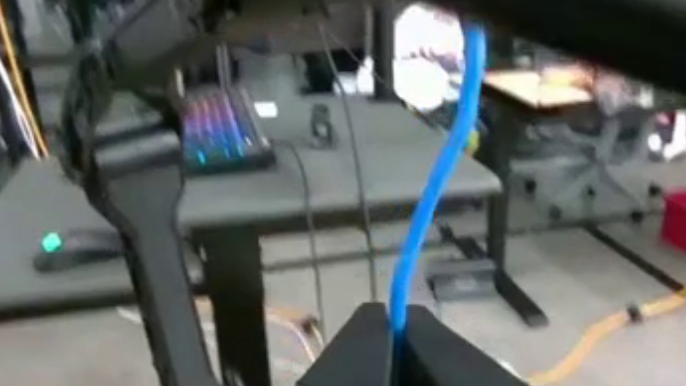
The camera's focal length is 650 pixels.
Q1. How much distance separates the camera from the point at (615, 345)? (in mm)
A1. 2222 mm.

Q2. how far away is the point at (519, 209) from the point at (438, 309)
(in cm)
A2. 110.8 cm.

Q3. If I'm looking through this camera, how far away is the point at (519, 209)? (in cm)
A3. 337.9 cm.

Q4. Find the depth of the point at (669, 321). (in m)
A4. 2.339 m.

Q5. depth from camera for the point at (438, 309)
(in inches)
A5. 98.2 in.

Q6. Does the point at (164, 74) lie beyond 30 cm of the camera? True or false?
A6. True.

